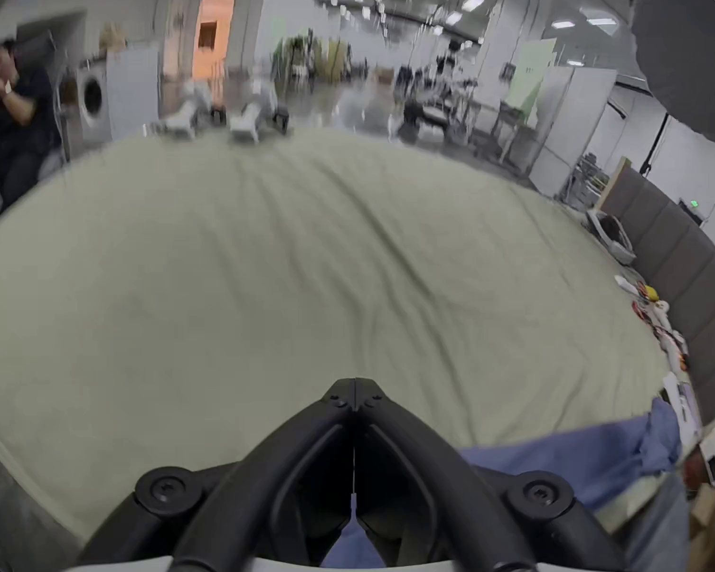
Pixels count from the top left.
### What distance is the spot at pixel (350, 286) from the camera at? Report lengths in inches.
13.5in

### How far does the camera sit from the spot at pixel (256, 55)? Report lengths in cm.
444.5cm

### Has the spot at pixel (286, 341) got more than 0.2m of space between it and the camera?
yep

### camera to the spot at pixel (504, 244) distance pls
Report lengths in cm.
53.8cm

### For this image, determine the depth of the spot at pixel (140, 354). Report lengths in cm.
21.0cm

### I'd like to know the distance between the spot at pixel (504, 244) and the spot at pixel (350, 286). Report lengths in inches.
15.7in

